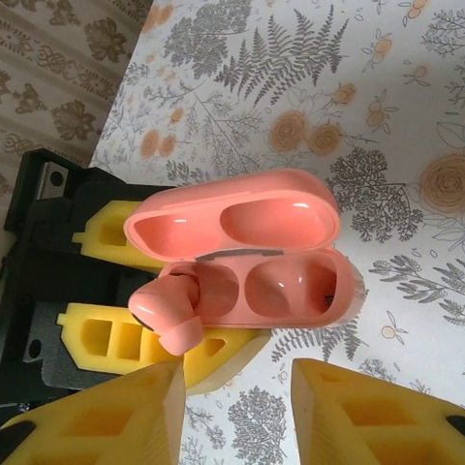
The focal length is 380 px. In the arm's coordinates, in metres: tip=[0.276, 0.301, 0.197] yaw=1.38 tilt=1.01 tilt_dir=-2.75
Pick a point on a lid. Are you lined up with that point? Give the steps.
Lid: at (276, 208)
Where the gripper would land if lowered straight down: (438, 369)
Offset right in the image ≈ 0.015 m (measured parallel to the ground, though from here the point appears left of the landing spot)
Offset up in the image ≈ 0.041 m
Image right, in the arm's axes = (cos(yaw), sin(yaw)) = (cos(1.38), sin(1.38)) = (0.190, 0.982)
Image up, in the arm's axes = (-sin(yaw), cos(yaw)) = (-0.982, 0.190)
Move = offset right × image right + offset up × image up = 0.015 × (0.190, 0.982) + 0.041 × (-0.982, 0.190) = (-0.037, 0.023) m
Target = tip + move = (0.276, 0.301) + (-0.037, 0.023) = (0.239, 0.324) m
Distance to move = √((-0.037)² + 0.023²) = 0.044 m
Lined up (within 0.02 m)? 0.044 ≥ 0.02, so no
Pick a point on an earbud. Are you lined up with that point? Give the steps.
Earbud: at (163, 304)
Where the gripper would land if lowered straight down: (438, 369)
Offset right in the image ≈ -0.014 m
Offset up in the image ≈ 0.018 m
Image right, in the arm's axes = (cos(yaw), sin(yaw)) = (cos(1.38), sin(1.38)) = (0.190, 0.982)
Image up, in the arm's axes = (-sin(yaw), cos(yaw)) = (-0.982, 0.190)
Move = offset right × image right + offset up × image up = -0.014 × (0.190, 0.982) + 0.018 × (-0.982, 0.190) = (-0.020, -0.010) m
Target = tip + move = (0.276, 0.301) + (-0.020, -0.010) = (0.256, 0.291) m
Distance to move = √((-0.020)² + (-0.010)²) = 0.022 m
Lined up (within 0.02 m)? 0.022 ≥ 0.02, so no
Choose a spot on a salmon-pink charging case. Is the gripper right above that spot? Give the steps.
Salmon-pink charging case: at (244, 241)
Where the gripper would land if lowered straight down: (438, 369)
Offset right in the image ≈ 0.004 m
Offset up in the image ≈ 0.034 m
Image right, in the arm's axes = (cos(yaw), sin(yaw)) = (cos(1.38), sin(1.38)) = (0.190, 0.982)
Image up, in the arm's axes = (-sin(yaw), cos(yaw)) = (-0.982, 0.190)
Move = offset right × image right + offset up × image up = 0.004 × (0.190, 0.982) + 0.034 × (-0.982, 0.190) = (-0.033, 0.010) m
Target = tip + move = (0.276, 0.301) + (-0.033, 0.010) = (0.243, 0.311) m
Distance to move = √((-0.033)² + 0.010²) = 0.034 m
Lined up (within 0.02 m)? 0.034 ≥ 0.02, so no
